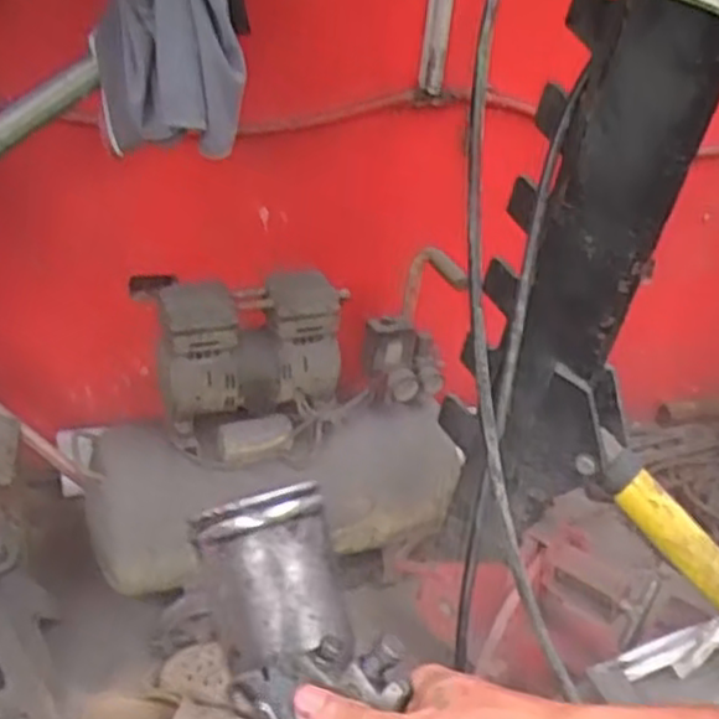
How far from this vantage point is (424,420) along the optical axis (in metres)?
1.504

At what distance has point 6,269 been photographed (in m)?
1.486

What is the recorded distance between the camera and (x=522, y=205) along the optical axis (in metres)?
1.082

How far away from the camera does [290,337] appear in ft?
4.386

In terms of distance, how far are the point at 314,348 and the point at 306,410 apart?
0.366 ft

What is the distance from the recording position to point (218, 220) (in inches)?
59.95

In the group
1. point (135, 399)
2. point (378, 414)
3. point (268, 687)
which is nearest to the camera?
point (268, 687)

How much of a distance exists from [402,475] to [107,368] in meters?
0.583

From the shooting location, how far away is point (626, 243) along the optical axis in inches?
40.15

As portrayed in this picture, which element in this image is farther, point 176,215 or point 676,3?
point 176,215

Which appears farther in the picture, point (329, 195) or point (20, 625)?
point (329, 195)

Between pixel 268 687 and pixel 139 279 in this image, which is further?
pixel 139 279

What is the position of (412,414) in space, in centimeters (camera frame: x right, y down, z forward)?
(8.7, 9.0, 149.9)

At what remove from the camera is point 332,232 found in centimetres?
162.8

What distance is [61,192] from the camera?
1425 millimetres

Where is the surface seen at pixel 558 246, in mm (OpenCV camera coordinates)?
(232, -132, 1046)

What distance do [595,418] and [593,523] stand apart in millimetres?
647

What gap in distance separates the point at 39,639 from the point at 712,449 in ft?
4.594

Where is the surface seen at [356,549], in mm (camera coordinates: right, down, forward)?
(-5, 322, 1568)

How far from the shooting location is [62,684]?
4.439ft

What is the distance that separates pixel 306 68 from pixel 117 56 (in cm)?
38.9

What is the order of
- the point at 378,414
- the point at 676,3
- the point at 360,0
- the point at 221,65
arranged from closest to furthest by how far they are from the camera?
the point at 676,3 < the point at 221,65 < the point at 360,0 < the point at 378,414

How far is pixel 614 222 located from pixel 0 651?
1.026 meters
